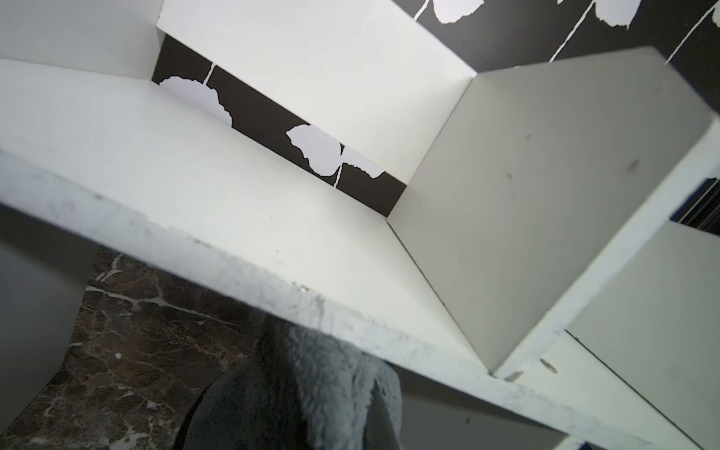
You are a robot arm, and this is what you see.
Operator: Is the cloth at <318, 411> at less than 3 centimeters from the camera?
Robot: No.
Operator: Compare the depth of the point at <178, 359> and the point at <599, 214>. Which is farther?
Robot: The point at <178, 359>.
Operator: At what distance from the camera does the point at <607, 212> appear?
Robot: About 9.3 centimeters.
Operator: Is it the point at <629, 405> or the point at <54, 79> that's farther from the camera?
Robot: The point at <629, 405>.
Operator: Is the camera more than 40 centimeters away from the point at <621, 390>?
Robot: No.
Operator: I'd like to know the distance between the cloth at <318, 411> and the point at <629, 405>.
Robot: About 19.6 centimeters.
